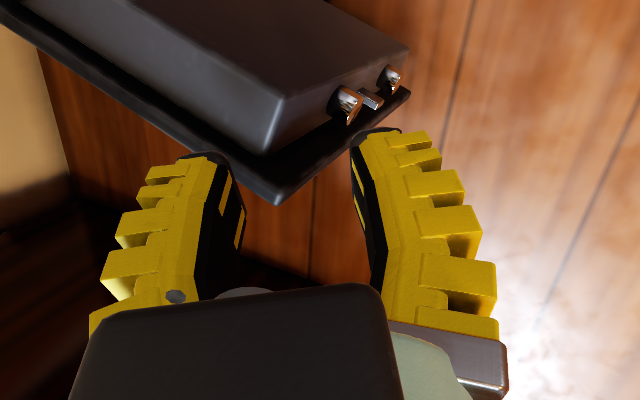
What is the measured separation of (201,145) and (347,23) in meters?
0.192

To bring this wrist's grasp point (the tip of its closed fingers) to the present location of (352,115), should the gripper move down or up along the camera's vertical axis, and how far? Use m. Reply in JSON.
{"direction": "up", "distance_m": 0.044}

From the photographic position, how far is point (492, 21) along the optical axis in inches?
12.91

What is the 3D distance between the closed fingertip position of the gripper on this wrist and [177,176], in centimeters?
3.8

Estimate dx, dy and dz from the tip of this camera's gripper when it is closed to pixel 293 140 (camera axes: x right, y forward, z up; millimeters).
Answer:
(-5, 60, 28)

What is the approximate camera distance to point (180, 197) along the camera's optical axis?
11.1 cm

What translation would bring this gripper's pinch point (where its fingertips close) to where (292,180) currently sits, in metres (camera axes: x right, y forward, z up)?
(-0.004, 0.038, 0.007)

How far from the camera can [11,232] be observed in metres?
0.600

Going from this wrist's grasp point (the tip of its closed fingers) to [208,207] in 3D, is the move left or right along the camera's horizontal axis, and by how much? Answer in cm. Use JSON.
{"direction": "left", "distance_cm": 2.4}

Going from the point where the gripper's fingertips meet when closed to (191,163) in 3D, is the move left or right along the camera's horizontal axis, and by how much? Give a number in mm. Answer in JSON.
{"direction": "left", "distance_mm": 32}

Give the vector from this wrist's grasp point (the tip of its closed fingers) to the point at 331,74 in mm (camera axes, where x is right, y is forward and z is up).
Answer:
(14, 62, 62)

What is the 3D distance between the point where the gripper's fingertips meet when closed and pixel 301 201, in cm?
36.6

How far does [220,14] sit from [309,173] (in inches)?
3.81

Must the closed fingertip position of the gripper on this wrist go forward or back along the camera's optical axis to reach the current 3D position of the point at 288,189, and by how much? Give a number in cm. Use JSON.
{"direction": "forward", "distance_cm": 3.4}

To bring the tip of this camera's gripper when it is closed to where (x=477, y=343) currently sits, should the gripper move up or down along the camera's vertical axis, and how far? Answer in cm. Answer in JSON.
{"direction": "down", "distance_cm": 2.8}

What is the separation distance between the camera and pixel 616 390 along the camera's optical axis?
41.8cm

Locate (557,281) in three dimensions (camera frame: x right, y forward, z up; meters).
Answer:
(0.246, 0.396, -0.084)

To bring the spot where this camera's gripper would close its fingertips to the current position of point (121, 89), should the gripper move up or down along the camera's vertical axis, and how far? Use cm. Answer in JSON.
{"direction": "up", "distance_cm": 4.9}

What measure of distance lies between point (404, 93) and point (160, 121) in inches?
8.85

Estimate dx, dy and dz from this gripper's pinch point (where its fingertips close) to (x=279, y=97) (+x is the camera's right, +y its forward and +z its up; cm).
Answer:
(-0.8, 2.2, 3.9)
